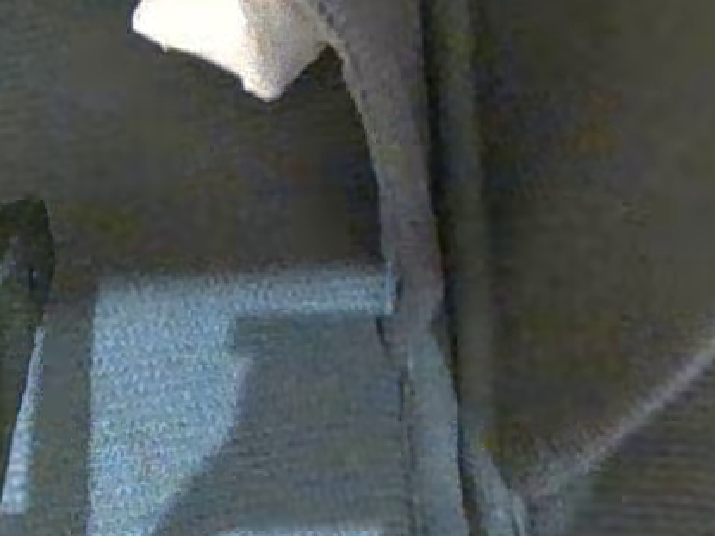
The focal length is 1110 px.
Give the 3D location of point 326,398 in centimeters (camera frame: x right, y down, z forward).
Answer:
(-0.4, 1.6, 13.9)

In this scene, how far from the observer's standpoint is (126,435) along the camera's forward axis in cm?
13.6

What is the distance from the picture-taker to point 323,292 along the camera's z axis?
14.0cm

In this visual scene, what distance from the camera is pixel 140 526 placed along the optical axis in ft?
0.438

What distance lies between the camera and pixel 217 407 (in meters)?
0.137

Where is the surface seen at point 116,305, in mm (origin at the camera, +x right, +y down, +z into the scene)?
(-29, 5, 135)

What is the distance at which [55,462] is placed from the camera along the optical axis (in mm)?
134

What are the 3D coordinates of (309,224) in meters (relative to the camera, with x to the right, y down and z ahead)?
(-0.006, -0.005, 0.140)

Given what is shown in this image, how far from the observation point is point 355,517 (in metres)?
0.137

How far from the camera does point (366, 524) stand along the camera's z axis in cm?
13.6

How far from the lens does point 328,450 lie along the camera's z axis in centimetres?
13.8

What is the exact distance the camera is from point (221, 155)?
0.138 metres
